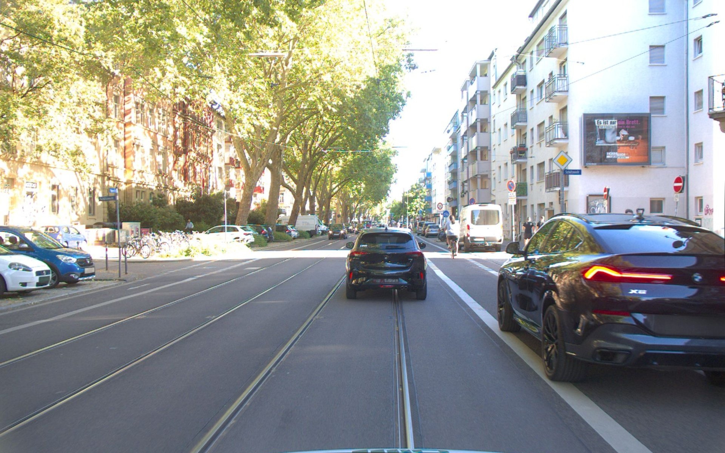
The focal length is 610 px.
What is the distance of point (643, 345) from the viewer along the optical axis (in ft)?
17.2

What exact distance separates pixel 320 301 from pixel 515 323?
4.57m

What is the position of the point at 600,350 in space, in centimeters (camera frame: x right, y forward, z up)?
(206, 540, -108)

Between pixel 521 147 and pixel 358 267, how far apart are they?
1476 inches

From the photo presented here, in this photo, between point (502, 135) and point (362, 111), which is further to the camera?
point (502, 135)

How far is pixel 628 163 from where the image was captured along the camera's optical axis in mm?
33863

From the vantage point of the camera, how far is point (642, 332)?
17.3 feet

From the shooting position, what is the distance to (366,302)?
12097 millimetres

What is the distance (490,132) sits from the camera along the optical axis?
208 feet

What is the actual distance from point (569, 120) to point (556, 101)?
2603 millimetres

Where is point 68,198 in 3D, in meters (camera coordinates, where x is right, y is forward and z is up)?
(-20.01, 40.66, 1.52)

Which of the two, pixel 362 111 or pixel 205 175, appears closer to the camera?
pixel 362 111

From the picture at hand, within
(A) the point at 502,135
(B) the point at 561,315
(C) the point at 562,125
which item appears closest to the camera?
(B) the point at 561,315

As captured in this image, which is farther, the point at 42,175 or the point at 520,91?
the point at 520,91

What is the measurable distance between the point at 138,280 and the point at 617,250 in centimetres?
1721

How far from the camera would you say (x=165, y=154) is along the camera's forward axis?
5713 cm

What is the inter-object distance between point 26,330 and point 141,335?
2.33m

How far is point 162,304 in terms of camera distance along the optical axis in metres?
12.1

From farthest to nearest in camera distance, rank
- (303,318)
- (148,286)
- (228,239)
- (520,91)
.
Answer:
1. (520,91)
2. (228,239)
3. (148,286)
4. (303,318)

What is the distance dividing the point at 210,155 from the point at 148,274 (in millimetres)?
54452

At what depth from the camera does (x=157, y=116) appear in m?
55.0

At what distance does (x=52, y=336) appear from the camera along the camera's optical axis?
8.76 meters

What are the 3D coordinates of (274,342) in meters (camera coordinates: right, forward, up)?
(-1.23, 8.02, -1.50)
